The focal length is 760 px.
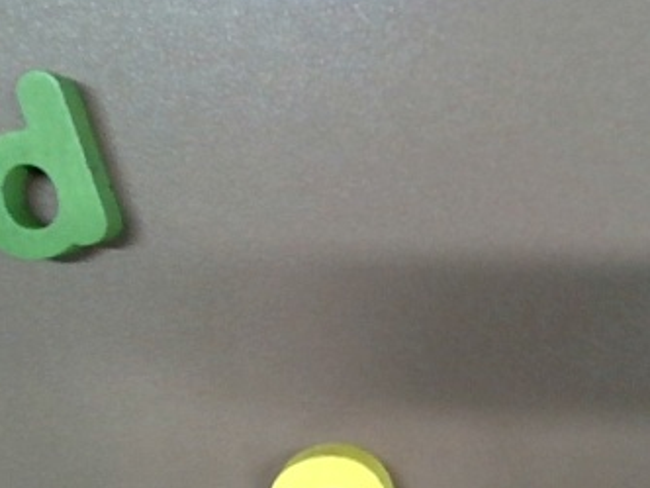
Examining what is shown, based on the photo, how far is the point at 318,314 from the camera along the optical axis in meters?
0.150

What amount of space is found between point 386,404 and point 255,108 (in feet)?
0.206

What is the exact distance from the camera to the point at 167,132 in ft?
0.494

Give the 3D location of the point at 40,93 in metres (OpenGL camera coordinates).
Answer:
(-0.051, 0.027, -0.145)

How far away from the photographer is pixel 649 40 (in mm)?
135

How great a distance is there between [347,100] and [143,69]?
0.039 metres

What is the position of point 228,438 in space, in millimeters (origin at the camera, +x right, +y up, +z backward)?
(-20, -40, -156)

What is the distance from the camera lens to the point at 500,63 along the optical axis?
14.0 cm

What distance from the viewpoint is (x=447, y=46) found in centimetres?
14.1

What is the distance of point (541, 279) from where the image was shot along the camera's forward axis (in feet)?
0.469

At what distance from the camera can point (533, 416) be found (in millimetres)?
146

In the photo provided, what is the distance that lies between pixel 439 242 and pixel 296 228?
0.091 feet

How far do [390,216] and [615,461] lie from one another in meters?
0.067

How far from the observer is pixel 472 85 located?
0.141 metres

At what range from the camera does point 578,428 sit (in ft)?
0.475

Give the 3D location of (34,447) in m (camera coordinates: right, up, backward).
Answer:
(-0.060, -0.043, -0.162)

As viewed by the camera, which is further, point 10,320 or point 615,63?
point 10,320

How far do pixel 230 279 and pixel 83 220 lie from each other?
2.9cm

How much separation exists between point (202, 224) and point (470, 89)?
57mm
